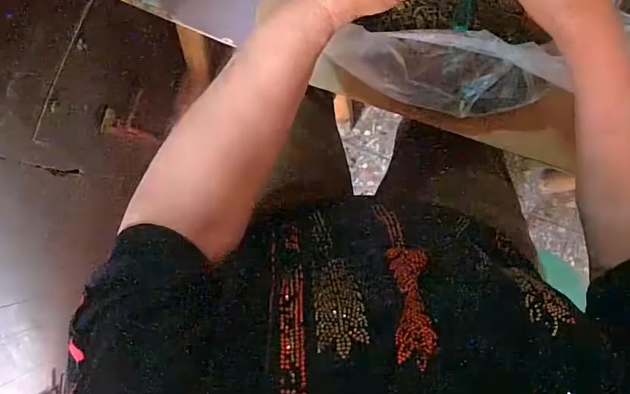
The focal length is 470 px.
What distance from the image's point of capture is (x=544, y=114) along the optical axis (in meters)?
0.40

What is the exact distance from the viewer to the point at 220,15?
44.4cm

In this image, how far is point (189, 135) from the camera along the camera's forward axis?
0.28 metres

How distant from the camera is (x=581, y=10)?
0.23 m

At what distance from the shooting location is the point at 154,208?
283 millimetres
